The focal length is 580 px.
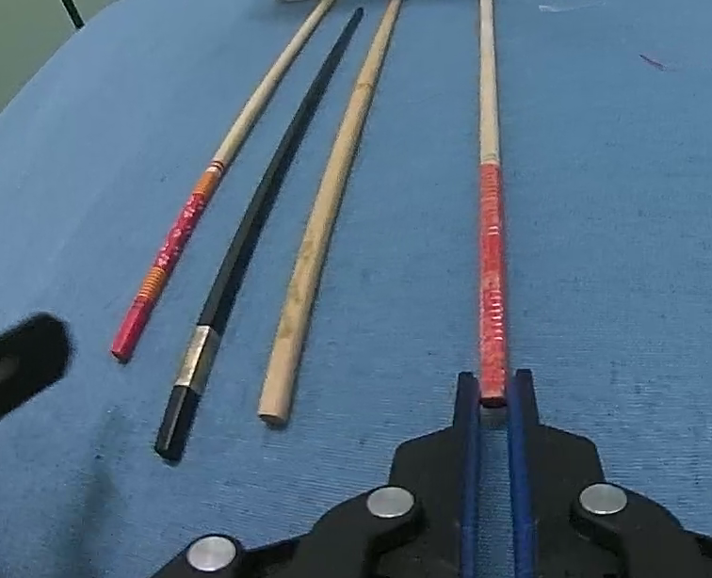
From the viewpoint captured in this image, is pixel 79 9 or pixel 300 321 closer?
pixel 300 321

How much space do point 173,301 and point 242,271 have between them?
0.028m

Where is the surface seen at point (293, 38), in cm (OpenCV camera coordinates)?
(-3.7, -12.6, 27.7)

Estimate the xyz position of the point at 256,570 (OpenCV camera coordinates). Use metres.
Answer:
(-0.016, 0.040, 0.075)

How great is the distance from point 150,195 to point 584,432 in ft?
0.639

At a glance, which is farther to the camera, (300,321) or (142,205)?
(142,205)

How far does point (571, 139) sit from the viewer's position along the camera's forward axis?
0.176 meters

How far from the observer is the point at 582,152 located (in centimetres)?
17.0

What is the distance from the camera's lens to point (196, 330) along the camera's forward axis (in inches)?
6.74

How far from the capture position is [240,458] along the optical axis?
0.145 m

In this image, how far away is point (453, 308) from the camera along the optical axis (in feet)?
0.497

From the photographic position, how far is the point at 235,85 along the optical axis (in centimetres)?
27.3

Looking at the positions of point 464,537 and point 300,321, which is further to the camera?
point 300,321

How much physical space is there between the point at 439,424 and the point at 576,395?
0.033m

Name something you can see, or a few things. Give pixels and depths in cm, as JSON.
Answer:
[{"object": "red-handled chopstick", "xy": [490, 202], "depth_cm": 16.3}, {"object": "black chopstick", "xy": [253, 217], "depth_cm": 19.6}, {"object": "orange-and-red patterned chopstick", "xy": [192, 215], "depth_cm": 21.1}, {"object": "plain bamboo chopstick", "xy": [328, 202], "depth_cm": 18.6}]

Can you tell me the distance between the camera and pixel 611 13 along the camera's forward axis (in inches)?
8.57

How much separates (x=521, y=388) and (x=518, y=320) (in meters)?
0.035

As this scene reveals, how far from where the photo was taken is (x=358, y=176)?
197 millimetres
